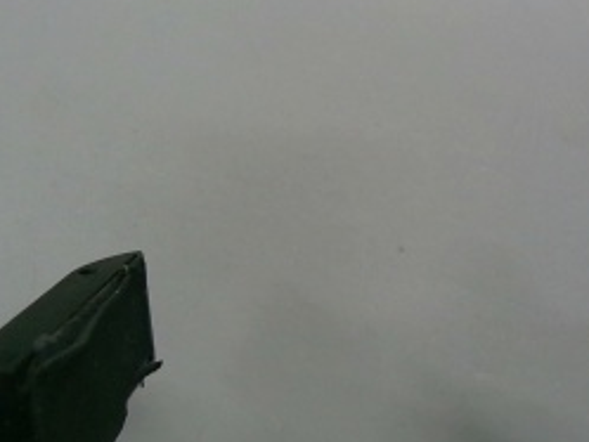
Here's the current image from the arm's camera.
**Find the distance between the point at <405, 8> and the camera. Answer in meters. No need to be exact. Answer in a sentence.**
Its depth is about 0.21 m.

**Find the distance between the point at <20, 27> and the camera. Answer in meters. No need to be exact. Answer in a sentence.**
Its depth is about 0.20 m.

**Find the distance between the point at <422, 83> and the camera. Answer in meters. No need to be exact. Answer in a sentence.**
Its depth is about 0.18 m.

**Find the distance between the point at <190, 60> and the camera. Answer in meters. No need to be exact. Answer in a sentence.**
Its depth is about 0.19 m.

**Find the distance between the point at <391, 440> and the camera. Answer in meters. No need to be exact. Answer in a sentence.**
Its depth is about 0.12 m.

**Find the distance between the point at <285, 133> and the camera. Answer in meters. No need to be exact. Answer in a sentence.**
Its depth is about 0.17 m.

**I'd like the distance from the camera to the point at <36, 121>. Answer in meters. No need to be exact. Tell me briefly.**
Maybe 0.17 m.

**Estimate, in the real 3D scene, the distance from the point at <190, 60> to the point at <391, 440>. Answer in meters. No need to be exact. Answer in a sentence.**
I get 0.14 m.

